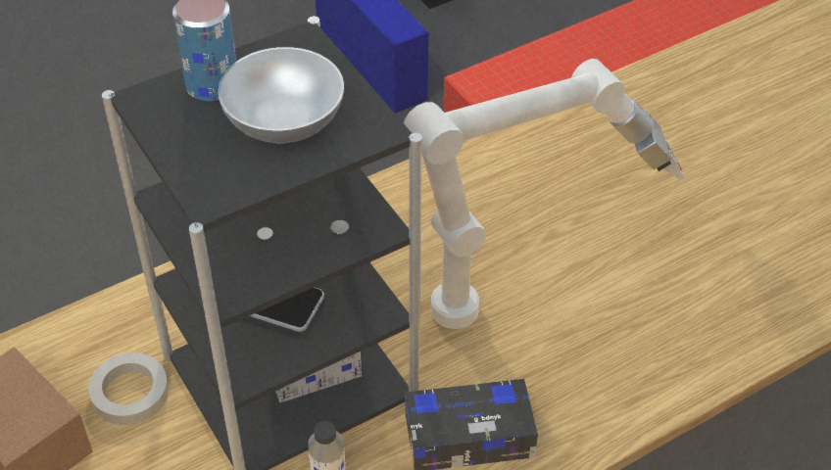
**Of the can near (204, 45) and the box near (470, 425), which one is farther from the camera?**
It would be the box.

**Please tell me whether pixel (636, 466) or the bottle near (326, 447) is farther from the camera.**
Pixel (636, 466) sits farther back.

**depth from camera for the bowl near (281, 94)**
156 centimetres.

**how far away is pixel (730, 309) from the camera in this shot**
204 centimetres, roughly.

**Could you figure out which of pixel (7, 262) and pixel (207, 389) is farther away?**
Pixel (7, 262), it's more distant.

